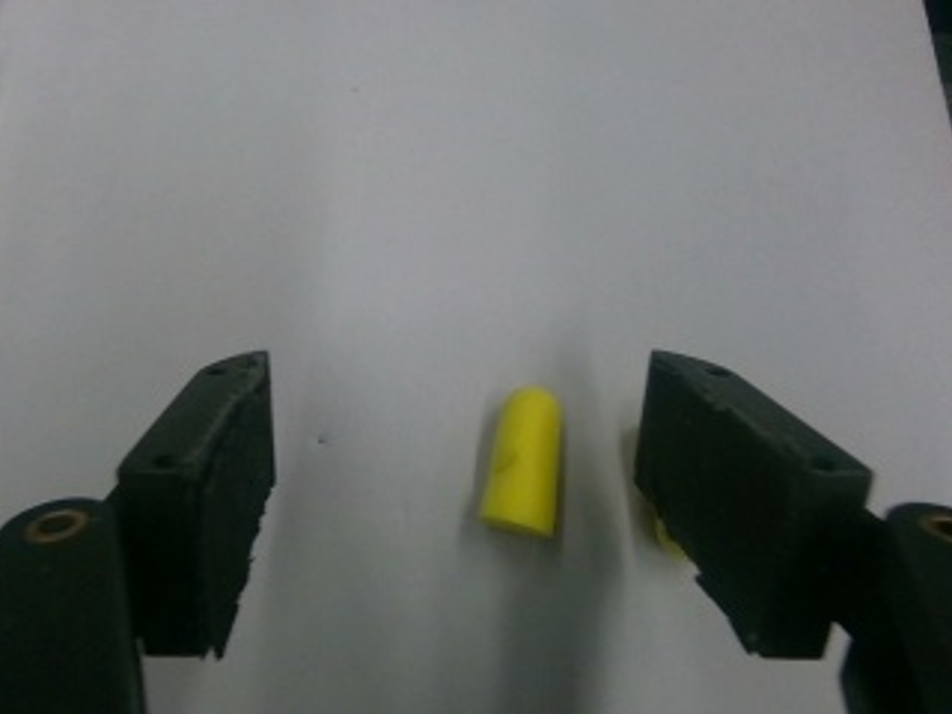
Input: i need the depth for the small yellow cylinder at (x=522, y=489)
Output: 10.7 centimeters
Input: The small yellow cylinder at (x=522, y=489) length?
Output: 2.5 centimeters
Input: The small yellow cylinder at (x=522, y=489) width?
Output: 1.1 centimeters
